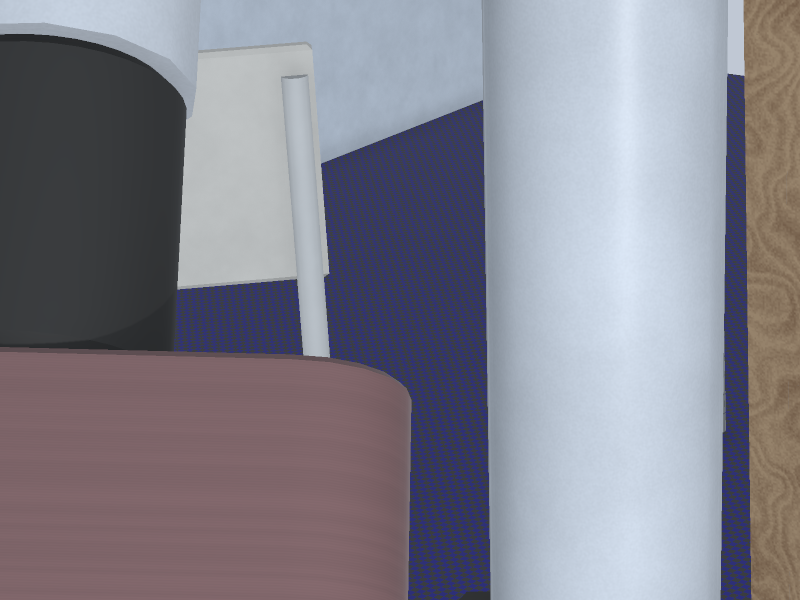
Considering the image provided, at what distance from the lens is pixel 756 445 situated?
196.1cm

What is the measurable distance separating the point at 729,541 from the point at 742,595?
0.157 metres

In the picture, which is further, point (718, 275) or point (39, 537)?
point (718, 275)

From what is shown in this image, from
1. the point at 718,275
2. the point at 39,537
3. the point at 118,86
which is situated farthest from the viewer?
the point at 718,275

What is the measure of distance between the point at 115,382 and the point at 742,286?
3785 millimetres

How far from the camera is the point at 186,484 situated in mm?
424

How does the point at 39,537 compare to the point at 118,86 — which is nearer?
the point at 39,537

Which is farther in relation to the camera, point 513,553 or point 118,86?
point 513,553

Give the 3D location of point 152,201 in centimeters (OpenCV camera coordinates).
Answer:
(-4.7, -1.9, 45.7)

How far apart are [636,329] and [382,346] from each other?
3410 mm

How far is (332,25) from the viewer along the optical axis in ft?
16.226

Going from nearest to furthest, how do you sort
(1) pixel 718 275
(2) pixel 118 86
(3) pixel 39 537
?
(3) pixel 39 537 < (2) pixel 118 86 < (1) pixel 718 275

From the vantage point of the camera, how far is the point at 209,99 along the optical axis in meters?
2.465

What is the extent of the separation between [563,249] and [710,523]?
8.7cm

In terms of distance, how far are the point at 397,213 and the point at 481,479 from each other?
49.34 inches

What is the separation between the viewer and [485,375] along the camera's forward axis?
12.639 feet

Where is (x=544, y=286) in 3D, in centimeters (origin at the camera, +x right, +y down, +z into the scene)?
(3.5, -0.3, 59.3)

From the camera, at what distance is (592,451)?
600mm

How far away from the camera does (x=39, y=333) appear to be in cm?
43.4

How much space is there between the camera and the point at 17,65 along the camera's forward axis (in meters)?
0.451

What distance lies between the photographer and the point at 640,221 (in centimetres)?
58.4

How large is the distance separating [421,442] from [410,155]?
1482 millimetres

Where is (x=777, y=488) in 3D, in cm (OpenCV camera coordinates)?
(30.5, 15.2, 196.1)
